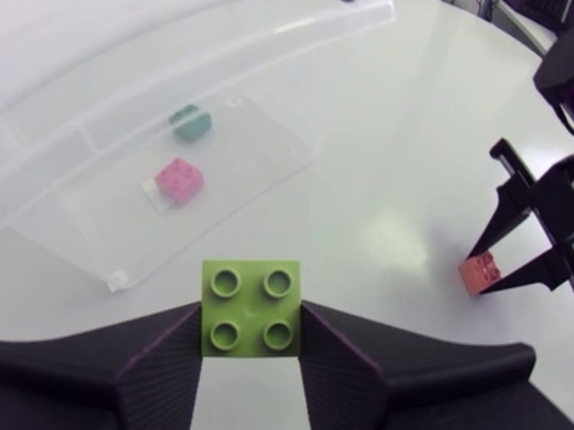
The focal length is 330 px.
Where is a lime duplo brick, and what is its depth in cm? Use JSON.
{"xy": [251, 307], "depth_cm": 10.4}
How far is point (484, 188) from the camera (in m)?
0.300
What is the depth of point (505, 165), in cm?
21.1
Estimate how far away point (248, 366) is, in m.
0.223
